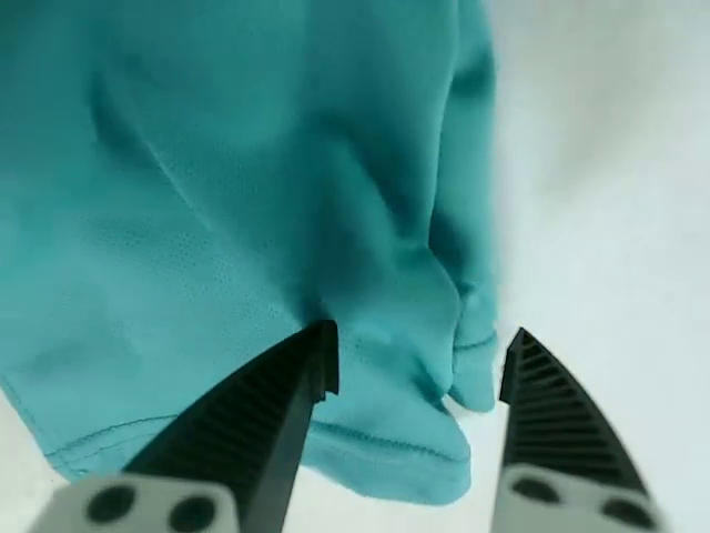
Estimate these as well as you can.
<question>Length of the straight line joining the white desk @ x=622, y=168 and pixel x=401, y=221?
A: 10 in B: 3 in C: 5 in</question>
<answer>B</answer>
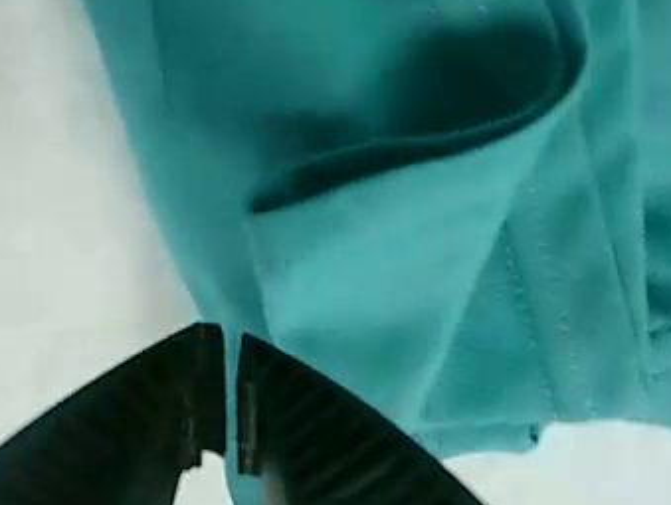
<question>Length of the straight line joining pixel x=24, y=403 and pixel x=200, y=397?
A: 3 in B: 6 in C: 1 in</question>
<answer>A</answer>
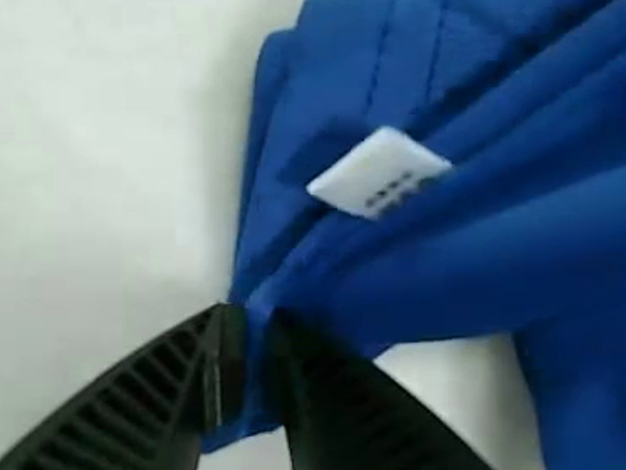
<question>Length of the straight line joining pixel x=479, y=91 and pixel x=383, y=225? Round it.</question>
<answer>1 in</answer>
